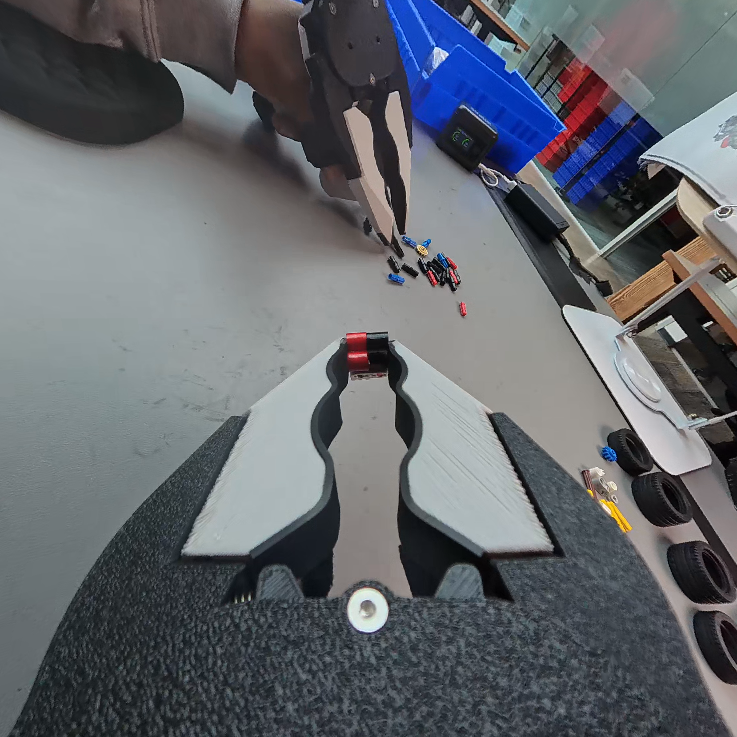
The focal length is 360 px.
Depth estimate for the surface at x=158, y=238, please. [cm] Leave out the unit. 20.9
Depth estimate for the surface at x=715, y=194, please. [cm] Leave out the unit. 35.5
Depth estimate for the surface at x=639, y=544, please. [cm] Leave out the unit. 27.6
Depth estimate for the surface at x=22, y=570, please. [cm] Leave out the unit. 11.2
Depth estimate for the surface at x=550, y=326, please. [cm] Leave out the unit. 41.7
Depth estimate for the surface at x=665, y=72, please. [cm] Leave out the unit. 337.6
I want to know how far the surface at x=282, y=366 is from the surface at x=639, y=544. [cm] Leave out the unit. 30.7
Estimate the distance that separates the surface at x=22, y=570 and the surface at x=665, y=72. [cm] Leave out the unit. 516.5
